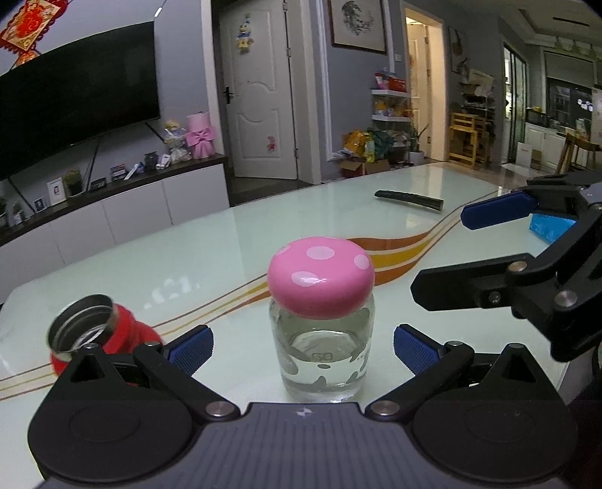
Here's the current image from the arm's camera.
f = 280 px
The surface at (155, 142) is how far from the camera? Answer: About 1.52 m
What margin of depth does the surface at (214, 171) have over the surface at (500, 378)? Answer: About 1.45 m
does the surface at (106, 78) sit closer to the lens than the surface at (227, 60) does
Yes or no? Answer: Yes
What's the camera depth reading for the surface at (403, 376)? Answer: About 0.22 m
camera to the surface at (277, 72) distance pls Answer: About 2.05 m
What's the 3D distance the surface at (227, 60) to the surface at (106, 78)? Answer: About 1.44 m
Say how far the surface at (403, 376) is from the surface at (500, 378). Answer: About 0.17 m
